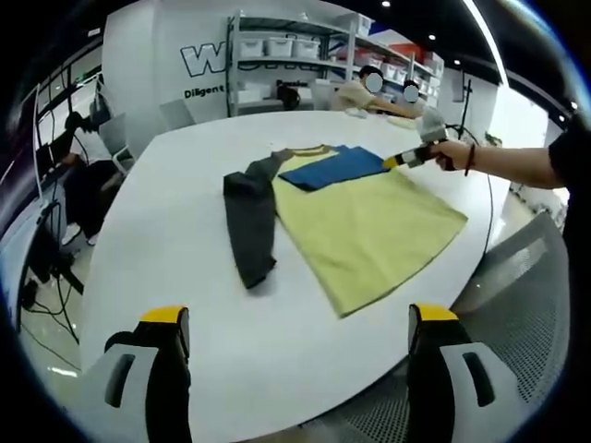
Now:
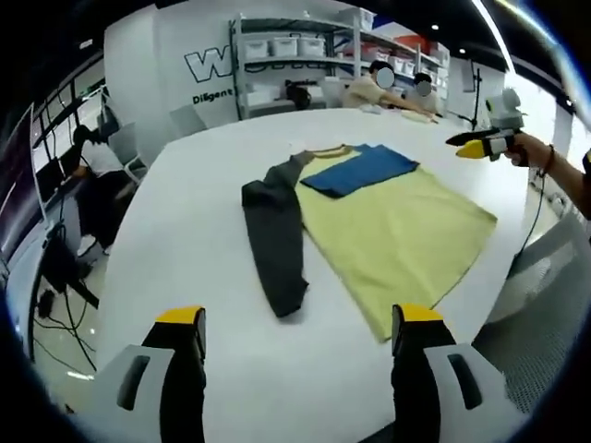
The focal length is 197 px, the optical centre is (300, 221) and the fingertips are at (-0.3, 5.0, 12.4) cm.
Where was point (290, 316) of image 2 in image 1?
[257, 287]
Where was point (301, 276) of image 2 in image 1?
[270, 254]
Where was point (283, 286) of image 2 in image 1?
[253, 264]
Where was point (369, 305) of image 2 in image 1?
[331, 283]
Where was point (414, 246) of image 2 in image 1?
[378, 237]
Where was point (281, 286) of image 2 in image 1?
[251, 264]
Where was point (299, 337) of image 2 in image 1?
[265, 308]
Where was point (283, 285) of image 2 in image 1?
[253, 263]
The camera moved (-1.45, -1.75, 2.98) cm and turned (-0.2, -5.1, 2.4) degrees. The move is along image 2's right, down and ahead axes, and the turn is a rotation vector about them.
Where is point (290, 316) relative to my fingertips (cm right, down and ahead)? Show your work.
Match in image 1: (257, 287)
Lens distortion: too large to triangulate
Depth ≈ 18.0 cm
Right of the camera ≈ -1.0 cm
Down from the camera ≈ 9.5 cm
From the fingertips = (right, down, depth) - fingertips = (-1.0, 9.5, 18.0) - (-0.3, 5.0, 12.4) = (-0.7, 4.5, 5.6) cm
Is that point where the fingertips would close? no
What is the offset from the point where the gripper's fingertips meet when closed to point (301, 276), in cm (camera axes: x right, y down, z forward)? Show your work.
Match in image 1: (270, 254)
Lens distortion: small
Corrected for the turn = (270, 254) rotated by (0.2, 5.1, -2.4) degrees = (289, 254)
Disparity in y = 254 - 276 = -22 px
Pixels from centre = 254 - 221 = 33 px
Depth = (focal length * move down - pixels from centre * move ahead) / disparity = (197 * (-1.75) - 33 * 2.98) / (-22) = (-344.75 - 98.34) / (-22) = -443.09 / (-22) = 20.1 cm
Right of the camera ≈ 0.1 cm
Down from the camera ≈ 5.8 cm
From the fingertips = (right, down, depth) - fingertips = (0.1, 5.8, 20.1) - (-0.3, 5.0, 12.4) = (0.4, 0.8, 7.7) cm
Is that point where the fingertips would close? no
